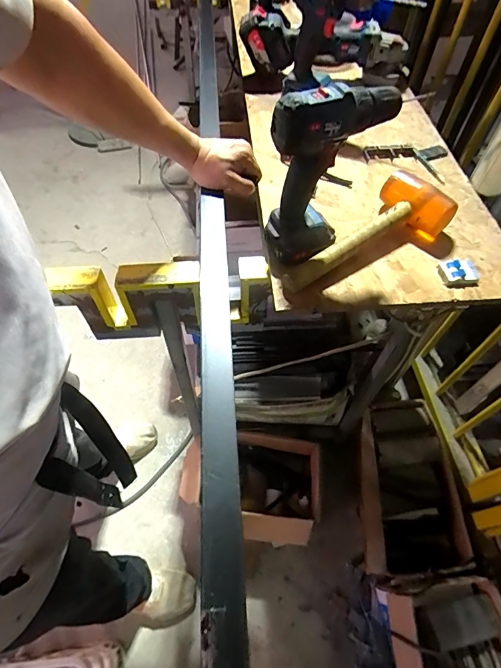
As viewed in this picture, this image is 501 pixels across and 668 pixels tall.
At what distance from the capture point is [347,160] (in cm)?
72.6

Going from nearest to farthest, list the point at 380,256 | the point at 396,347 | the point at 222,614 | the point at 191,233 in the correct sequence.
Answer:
the point at 222,614, the point at 380,256, the point at 396,347, the point at 191,233

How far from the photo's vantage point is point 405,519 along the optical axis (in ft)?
3.668

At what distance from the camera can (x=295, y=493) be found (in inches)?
43.74

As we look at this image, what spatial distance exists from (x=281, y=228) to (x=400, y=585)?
99.3 cm

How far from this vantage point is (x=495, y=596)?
941mm

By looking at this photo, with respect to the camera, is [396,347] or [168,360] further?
[168,360]

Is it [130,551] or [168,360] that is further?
[168,360]

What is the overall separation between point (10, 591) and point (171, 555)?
2.925 ft

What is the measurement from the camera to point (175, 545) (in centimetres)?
118.3

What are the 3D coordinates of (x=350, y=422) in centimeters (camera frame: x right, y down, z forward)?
(30.3, 26.8, 116.3)

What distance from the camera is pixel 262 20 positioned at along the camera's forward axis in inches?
32.41

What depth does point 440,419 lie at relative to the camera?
3.941ft

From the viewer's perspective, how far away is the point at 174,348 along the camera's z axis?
0.723 m

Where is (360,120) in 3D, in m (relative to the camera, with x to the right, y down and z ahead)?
(0.130, -0.252, 0.451)

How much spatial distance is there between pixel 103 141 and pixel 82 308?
7.375 ft

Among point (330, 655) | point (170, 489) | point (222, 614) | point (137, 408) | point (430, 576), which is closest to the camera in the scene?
point (222, 614)

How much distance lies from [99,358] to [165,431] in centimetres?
44.2

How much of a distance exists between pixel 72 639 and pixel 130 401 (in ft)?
2.404

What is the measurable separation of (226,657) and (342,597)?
1044 mm

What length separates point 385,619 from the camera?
1.066m

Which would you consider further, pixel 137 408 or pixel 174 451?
pixel 137 408

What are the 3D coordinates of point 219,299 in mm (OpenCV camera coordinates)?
(-39, -43, 474)
